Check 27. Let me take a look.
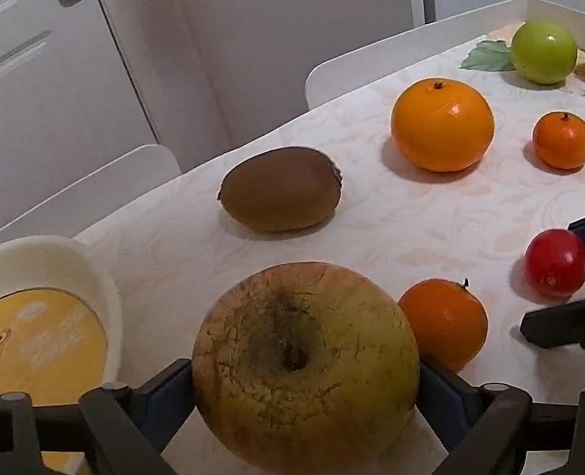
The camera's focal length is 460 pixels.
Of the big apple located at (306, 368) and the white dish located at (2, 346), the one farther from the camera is the white dish.
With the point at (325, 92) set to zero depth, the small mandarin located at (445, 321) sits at -167 millimeters.
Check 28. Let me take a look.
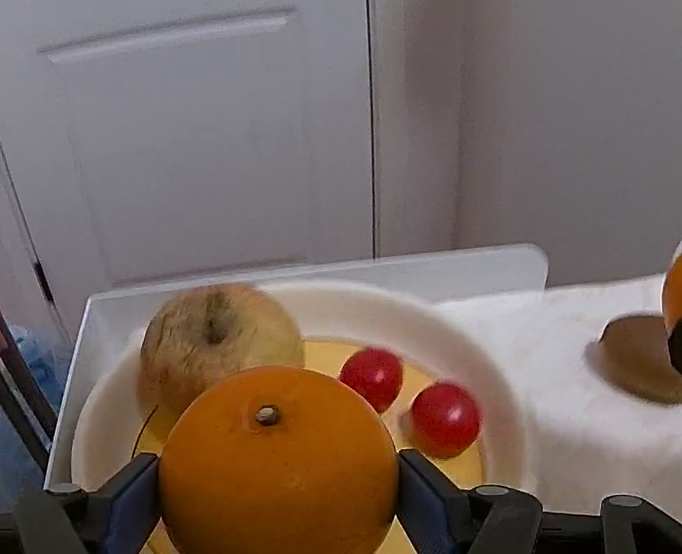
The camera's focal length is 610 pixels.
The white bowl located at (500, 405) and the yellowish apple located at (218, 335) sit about 130 millimeters from each other.
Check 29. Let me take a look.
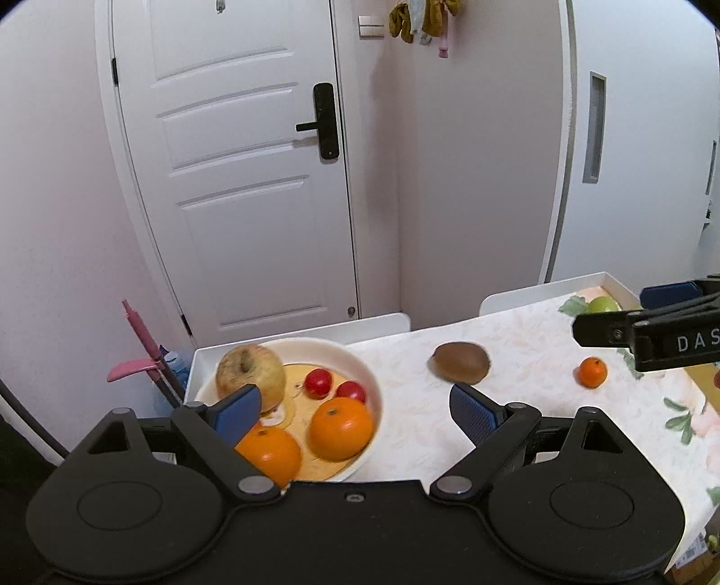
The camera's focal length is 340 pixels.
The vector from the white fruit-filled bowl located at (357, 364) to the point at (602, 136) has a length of 556 millimeters.
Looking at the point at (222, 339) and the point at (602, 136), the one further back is the point at (222, 339).
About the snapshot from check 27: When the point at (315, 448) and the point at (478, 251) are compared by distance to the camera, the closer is the point at (315, 448).
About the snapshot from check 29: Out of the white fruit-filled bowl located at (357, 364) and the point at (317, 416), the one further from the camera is the white fruit-filled bowl located at (357, 364).
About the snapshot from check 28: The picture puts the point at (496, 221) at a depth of 1152 millimeters.
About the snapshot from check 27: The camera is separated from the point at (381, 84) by 353 millimeters.
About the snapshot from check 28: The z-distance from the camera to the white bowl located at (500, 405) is 267 millimeters.
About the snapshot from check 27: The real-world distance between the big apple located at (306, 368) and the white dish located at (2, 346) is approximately 212 millimeters.
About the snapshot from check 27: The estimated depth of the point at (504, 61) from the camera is 361 millimeters.
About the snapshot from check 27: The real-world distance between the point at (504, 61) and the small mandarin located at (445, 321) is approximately 299 millimeters.
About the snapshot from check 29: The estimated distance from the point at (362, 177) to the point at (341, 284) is 454 millimeters.
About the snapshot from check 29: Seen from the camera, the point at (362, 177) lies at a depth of 1152 millimeters.
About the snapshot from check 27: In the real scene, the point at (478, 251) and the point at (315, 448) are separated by 150 millimeters, point to point.
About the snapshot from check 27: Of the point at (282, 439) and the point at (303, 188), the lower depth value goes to the point at (282, 439).
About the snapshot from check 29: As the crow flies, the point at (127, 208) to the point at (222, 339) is 705 millimeters.
